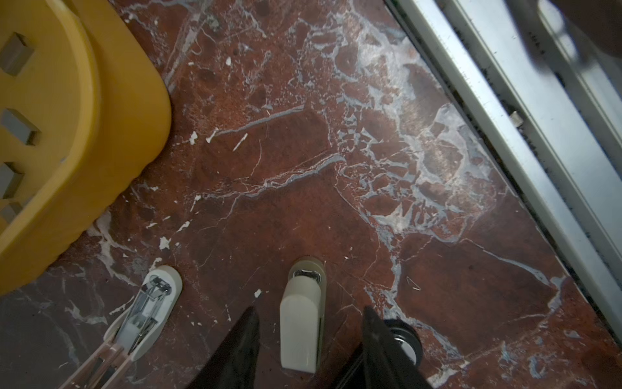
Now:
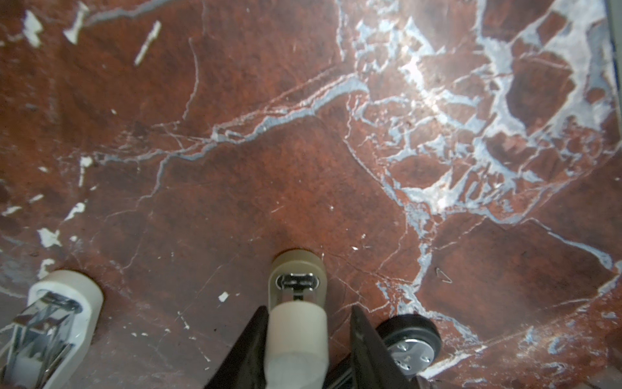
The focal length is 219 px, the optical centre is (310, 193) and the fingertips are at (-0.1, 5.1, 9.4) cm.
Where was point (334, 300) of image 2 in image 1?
[334, 301]
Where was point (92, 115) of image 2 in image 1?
[207, 174]
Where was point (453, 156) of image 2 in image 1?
[400, 195]
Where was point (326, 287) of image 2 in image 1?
[326, 288]
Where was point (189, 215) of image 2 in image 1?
[245, 230]
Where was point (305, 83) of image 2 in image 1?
[313, 157]
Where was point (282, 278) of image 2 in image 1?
[297, 274]
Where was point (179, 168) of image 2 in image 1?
[244, 201]
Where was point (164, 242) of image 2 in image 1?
[227, 248]
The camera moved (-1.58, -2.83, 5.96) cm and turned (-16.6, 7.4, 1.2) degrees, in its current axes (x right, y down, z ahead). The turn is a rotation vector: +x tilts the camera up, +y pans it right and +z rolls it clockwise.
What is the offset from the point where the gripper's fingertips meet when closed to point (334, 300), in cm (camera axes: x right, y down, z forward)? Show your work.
In image 1: (334, 301)
Lens distortion: small
Corrected for the turn = (334, 301) rotated by (16.6, -7.4, -1.2) degrees = (306, 230)
Shift in y = 230 − 300 = -70 px
Pixels from centre = 230 − 193 = 37 px
Depth = (focal length × move down − pixels from centre × move ahead) ÷ shift = (219 × (-2.83) − 37 × 5.96) ÷ (-70) = (-619.77 − 220.52) ÷ (-70) = -840.29 ÷ (-70) = 12.0 cm
Right of the camera ≈ 1.3 cm
Down from the camera ≈ 5.5 cm
From the fingertips = (right, down, depth) − fingertips = (1.3, 5.5, 12.0) − (-0.1, 5.1, 9.4) = (1.4, 0.4, 2.6) cm
Is that point where the fingertips would close? no
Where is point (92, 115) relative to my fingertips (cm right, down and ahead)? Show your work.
In image 1: (207, 174)
Lens distortion: small
Corrected for the turn = (207, 174) rotated by (16.6, -7.4, -1.2) degrees = (159, 105)
Shift in x = 159 − 92 = 67 px
Pixels from centre = 159 − 310 = -151 px
Depth = (focal length × move right − pixels from centre × move ahead) ÷ shift = (219 × (-1.58) − (-151) × 5.96) ÷ 67 = (-346.02 − (-899.96)) ÷ 67 = 553.94 ÷ 67 = 8.3 cm
Right of the camera ≈ -8.3 cm
Down from the camera ≈ -2.8 cm
From the fingertips = (right, down, depth) − fingertips = (-8.3, -2.8, 8.3) − (-0.1, 5.1, 9.4) = (-8.2, -7.9, -1.1) cm
Is that point where the fingertips would close? no
